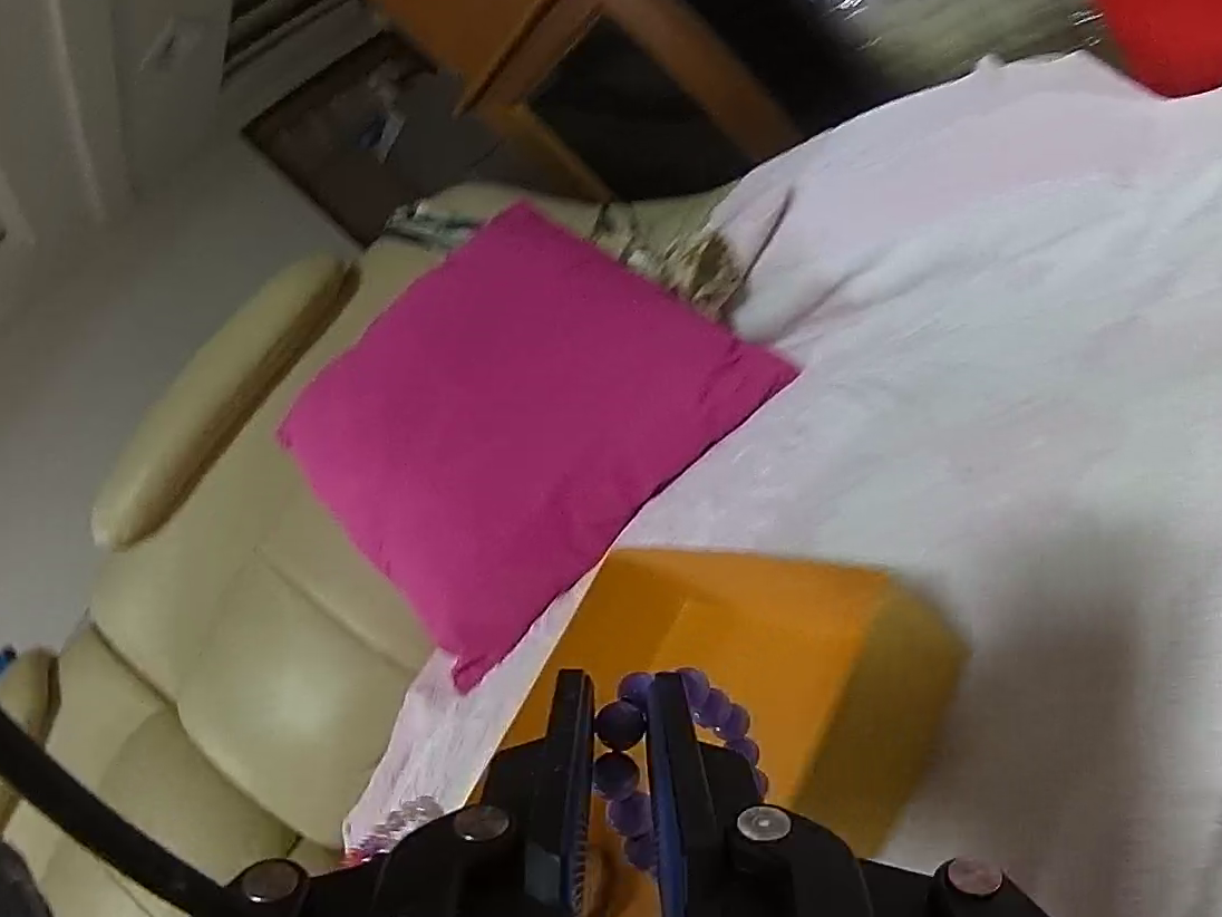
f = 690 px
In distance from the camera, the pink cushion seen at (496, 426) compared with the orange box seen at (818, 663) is farther.
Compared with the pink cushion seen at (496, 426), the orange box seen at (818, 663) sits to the right in the photo.
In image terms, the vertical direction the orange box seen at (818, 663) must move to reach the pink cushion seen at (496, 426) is up.
